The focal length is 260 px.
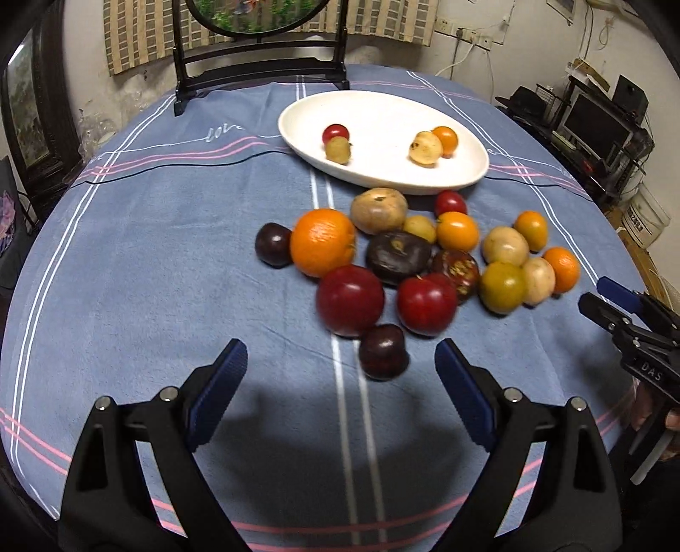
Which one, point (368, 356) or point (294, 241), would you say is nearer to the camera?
point (368, 356)

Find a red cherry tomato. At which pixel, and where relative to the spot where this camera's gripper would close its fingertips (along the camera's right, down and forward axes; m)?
(336, 133), offset (-0.004, -0.179, 0.119)

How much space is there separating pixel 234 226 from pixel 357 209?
3.97 inches

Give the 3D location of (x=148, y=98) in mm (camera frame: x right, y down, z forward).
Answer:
(-920, -822, 788)

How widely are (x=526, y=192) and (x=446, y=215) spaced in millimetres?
201

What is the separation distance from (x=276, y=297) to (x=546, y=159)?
1.760 ft

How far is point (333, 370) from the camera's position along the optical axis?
0.144 m

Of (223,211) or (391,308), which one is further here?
(223,211)

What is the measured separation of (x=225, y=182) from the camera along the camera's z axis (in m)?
0.235

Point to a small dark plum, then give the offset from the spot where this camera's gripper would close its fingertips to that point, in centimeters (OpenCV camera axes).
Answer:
(273, 244), offset (-4.4, -5.1, 4.0)

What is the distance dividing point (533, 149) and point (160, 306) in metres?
0.618

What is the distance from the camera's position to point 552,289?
160mm

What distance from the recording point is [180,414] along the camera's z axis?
2.40 inches

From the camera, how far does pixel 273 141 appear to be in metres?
0.282

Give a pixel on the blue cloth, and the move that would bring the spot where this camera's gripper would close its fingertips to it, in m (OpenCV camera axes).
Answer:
(149, 276), offset (-0.151, -0.029, 0.036)

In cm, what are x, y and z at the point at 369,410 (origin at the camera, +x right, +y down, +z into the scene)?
(1.7, 7.9, 13.1)

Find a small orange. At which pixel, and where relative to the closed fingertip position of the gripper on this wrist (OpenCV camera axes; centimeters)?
(446, 140), offset (12.9, -19.1, 14.0)

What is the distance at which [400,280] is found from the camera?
169mm

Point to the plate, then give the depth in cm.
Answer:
(383, 111), 34.4 cm

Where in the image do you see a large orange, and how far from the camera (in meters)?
(323, 242), 0.153 meters

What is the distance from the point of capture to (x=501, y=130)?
1.296ft

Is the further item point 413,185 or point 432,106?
point 432,106

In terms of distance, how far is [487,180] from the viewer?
11.04 inches
